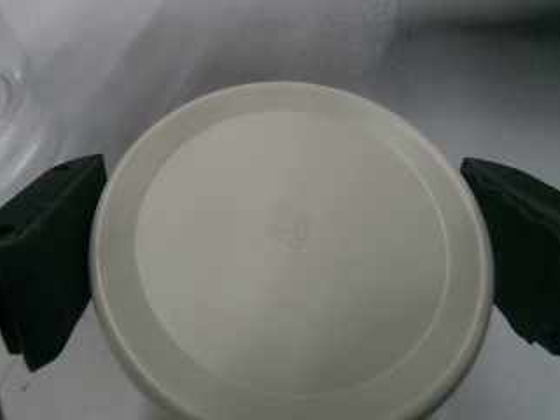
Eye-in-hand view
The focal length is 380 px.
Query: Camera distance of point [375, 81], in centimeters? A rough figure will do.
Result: 20 centimeters or so.
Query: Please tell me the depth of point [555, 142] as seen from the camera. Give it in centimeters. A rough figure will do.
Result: It's 19 centimeters away.
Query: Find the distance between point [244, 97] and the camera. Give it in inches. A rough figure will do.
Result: It's about 3 inches away.
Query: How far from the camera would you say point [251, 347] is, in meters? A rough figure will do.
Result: The camera is 0.07 meters from point [251, 347].
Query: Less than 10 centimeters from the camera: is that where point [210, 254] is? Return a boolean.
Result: true
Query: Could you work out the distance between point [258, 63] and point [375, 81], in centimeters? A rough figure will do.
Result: Looks like 6 centimeters.
